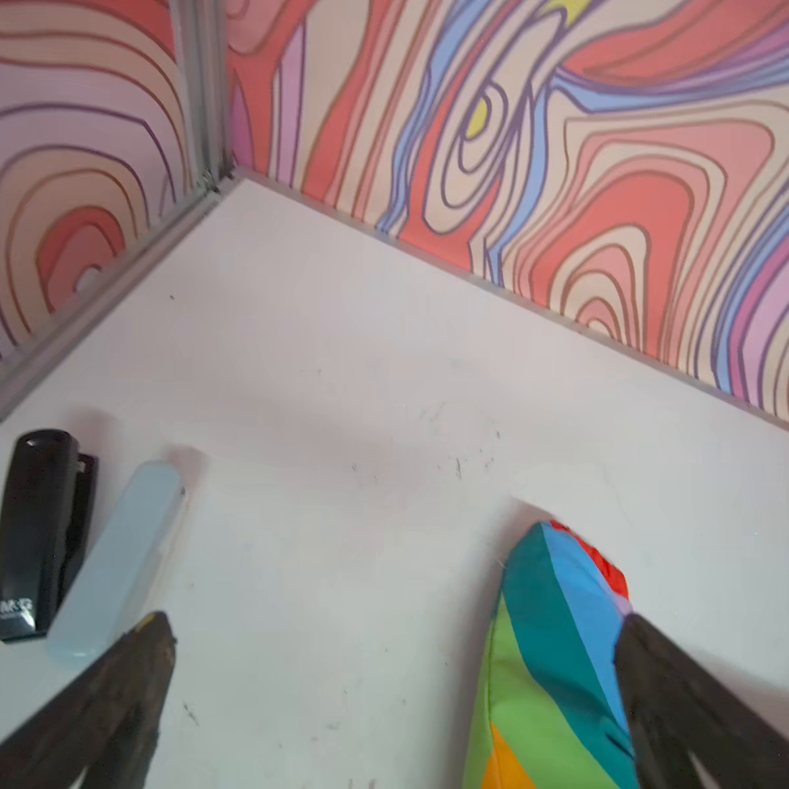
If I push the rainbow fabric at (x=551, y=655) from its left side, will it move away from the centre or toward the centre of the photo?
away from the centre
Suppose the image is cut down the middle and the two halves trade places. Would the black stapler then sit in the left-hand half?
no
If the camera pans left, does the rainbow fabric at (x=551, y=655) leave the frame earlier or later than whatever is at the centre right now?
earlier
